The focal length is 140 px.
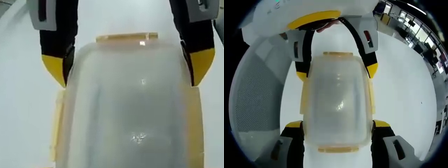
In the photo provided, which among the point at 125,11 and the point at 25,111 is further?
the point at 125,11

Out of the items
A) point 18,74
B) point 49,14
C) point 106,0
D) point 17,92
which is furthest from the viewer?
point 106,0

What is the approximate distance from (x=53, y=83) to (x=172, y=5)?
0.206m

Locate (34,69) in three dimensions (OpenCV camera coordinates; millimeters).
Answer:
(-160, -36, 255)

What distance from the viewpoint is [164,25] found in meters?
0.229

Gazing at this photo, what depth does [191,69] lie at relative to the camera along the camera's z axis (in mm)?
101

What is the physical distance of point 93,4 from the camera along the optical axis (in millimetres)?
322

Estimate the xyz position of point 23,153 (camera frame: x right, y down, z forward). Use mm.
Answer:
(-155, 107, 178)

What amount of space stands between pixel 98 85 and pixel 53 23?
0.104 m

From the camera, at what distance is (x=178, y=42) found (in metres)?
0.205

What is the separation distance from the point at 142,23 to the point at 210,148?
9.26 inches

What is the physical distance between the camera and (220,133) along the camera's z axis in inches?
4.95

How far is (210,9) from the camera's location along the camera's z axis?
0.063m

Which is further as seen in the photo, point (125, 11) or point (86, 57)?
point (125, 11)

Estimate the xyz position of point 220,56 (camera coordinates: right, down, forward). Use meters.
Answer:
(0.176, -0.055, 0.176)

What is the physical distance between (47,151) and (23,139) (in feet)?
0.212

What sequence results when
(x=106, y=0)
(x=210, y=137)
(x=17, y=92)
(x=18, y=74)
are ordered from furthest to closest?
(x=106, y=0), (x=18, y=74), (x=17, y=92), (x=210, y=137)

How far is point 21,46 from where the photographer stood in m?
0.326

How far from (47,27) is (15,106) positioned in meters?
0.214

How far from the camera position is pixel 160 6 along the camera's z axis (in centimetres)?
26.2

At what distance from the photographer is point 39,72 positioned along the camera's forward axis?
246mm

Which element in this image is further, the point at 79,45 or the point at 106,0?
the point at 106,0

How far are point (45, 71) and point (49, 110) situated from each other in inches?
3.20
